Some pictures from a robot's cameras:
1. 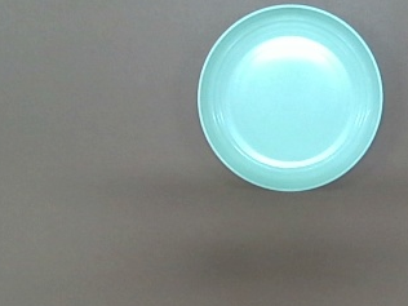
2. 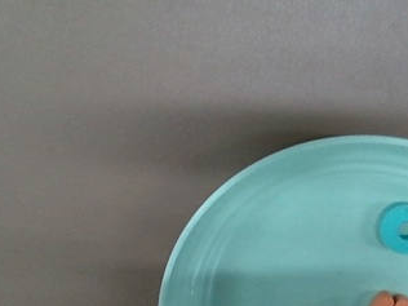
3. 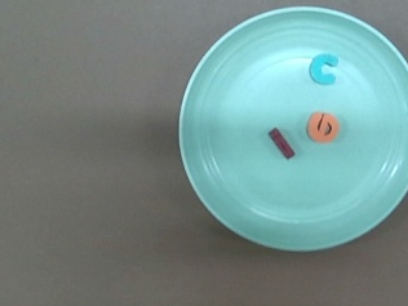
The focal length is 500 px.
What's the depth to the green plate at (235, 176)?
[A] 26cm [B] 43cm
B
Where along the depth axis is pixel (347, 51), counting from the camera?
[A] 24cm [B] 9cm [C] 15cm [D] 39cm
D
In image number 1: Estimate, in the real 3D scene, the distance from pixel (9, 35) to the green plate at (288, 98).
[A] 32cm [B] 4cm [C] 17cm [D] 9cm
A
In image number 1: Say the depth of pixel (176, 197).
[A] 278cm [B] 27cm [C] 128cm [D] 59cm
D
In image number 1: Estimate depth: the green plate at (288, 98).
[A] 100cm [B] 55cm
B
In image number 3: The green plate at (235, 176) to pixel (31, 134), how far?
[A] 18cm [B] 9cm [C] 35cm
A
